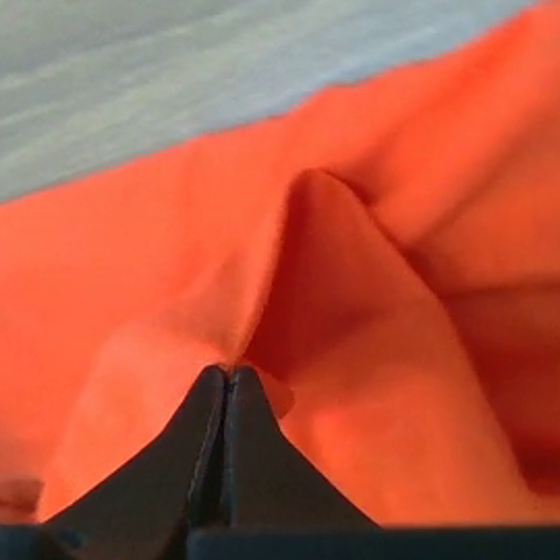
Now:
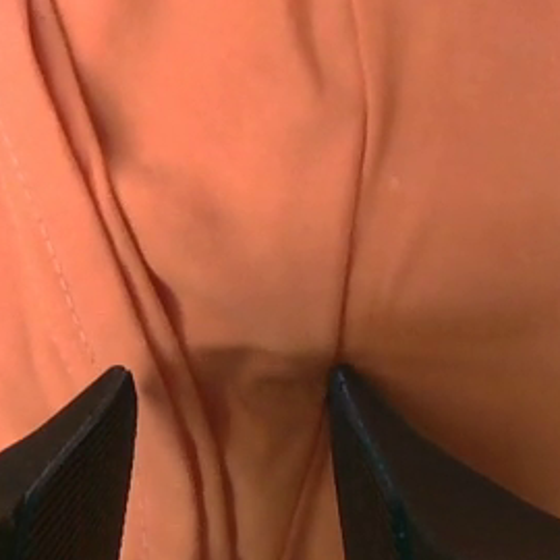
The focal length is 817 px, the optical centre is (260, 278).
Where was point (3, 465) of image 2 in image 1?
on the gripper
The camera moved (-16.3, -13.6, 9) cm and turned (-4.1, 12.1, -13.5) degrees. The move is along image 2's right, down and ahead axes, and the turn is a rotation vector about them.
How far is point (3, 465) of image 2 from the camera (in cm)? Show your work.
In image 1: it moves with the camera, so can't triangulate
Depth ≈ 10.0 cm
